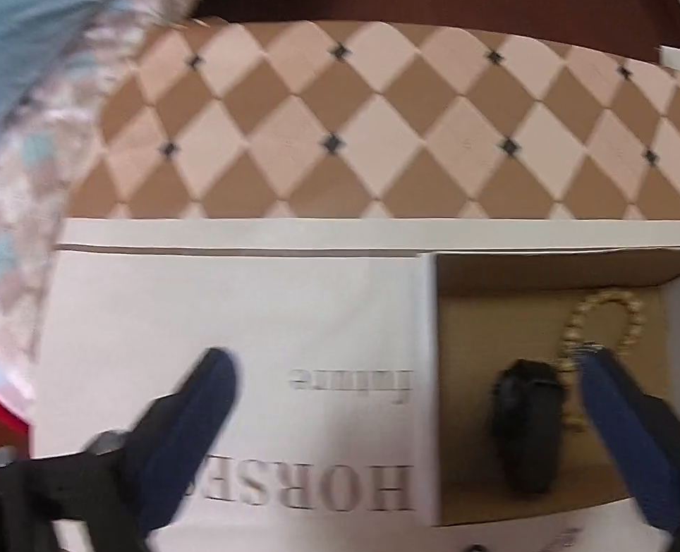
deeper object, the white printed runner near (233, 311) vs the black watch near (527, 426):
the white printed runner
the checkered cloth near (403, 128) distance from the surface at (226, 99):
13.3 cm
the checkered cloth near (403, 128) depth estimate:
27.7 cm
